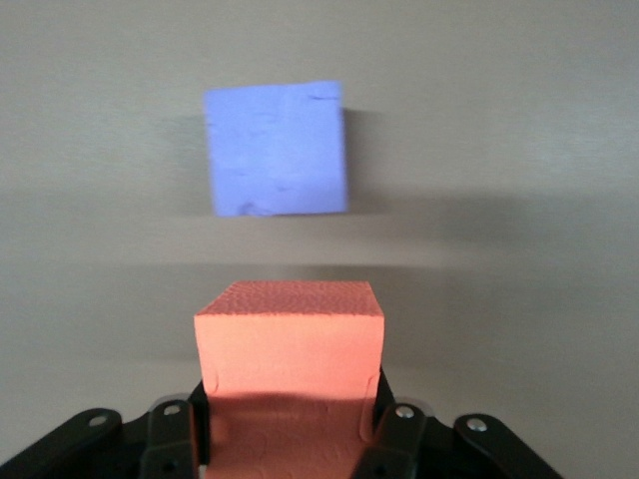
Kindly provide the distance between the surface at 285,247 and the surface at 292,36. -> 0.125 m
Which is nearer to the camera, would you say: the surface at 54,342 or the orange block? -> the orange block
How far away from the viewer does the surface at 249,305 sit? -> 0.131 m
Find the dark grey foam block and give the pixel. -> I'd need a view that shows the dark grey foam block, and this one doesn't.
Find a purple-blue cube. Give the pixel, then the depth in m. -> 277,147, 0.176 m
